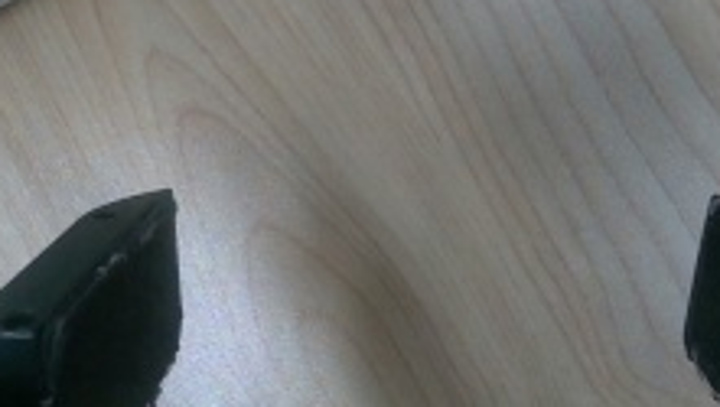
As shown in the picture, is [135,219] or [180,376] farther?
[180,376]

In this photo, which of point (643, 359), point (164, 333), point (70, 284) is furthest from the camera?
point (643, 359)

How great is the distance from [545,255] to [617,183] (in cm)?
2.2

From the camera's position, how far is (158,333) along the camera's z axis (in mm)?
92

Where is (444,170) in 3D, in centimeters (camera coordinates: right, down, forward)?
(1.9, -0.7, 15.6)

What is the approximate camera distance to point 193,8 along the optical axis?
0.517 feet

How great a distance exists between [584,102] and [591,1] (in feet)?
0.07

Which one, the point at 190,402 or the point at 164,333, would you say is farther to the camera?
the point at 190,402

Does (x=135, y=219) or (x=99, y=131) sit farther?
(x=99, y=131)

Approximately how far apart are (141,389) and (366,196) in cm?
7.9

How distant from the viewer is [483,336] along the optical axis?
0.509 feet

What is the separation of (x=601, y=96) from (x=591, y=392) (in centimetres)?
6.5

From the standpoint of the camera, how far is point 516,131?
156mm

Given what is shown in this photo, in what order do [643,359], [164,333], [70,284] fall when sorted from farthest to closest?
1. [643,359]
2. [164,333]
3. [70,284]

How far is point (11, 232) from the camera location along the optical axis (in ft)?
0.52

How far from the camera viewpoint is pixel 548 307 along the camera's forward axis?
0.509ft

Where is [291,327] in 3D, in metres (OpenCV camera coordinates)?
(-0.015, 0.027, 0.156)

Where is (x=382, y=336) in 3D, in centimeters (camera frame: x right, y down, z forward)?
(0.5, 2.9, 15.5)

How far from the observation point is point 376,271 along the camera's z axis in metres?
0.16

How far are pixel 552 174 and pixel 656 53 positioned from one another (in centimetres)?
3.5

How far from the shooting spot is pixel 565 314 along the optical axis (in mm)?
155

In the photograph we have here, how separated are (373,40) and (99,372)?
0.10 metres

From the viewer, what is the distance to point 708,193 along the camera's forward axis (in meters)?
0.15
